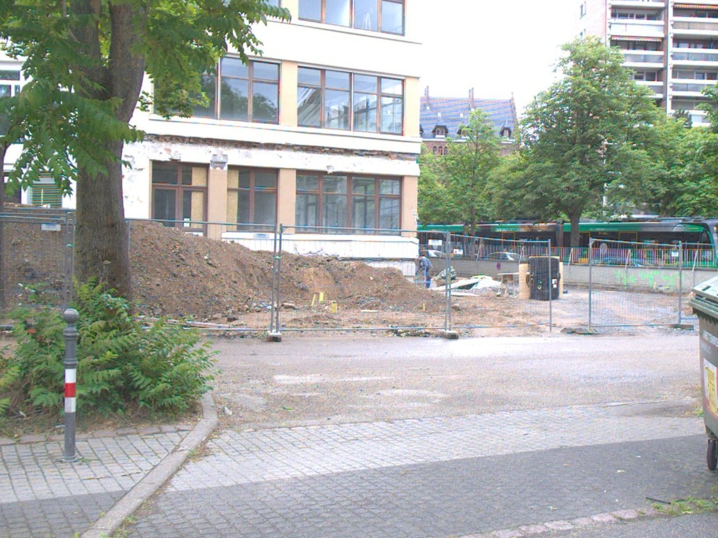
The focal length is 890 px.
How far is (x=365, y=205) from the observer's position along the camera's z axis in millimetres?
38635

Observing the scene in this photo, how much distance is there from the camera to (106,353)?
7.78 m

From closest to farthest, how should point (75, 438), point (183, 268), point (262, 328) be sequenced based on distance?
point (75, 438) → point (262, 328) → point (183, 268)

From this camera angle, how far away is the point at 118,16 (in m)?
8.48

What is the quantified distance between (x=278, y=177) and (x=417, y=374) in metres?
25.7

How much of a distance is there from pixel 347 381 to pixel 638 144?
1653 inches

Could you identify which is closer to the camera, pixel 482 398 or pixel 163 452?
pixel 163 452

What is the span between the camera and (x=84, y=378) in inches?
299

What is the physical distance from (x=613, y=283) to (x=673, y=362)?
2834cm

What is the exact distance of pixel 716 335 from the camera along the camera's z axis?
6137 mm

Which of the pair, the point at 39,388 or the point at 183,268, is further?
the point at 183,268

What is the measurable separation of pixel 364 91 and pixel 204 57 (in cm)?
3634

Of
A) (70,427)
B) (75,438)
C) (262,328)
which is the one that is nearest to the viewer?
(70,427)

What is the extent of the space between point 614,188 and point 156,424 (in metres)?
40.8

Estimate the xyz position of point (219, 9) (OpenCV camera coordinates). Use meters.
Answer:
(-1.17, -2.08, 7.52)

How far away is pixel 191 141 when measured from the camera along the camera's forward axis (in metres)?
34.9

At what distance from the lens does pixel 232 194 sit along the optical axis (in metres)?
36.0

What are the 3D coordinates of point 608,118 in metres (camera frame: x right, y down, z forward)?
(13.65, -7.86, 47.48)

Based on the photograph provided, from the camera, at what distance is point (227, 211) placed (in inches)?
1408

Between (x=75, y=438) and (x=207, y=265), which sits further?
(x=207, y=265)

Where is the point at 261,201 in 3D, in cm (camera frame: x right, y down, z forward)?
(-426, -285, 3936)

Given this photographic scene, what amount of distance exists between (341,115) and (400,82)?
6.31m

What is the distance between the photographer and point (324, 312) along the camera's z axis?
22.5 metres
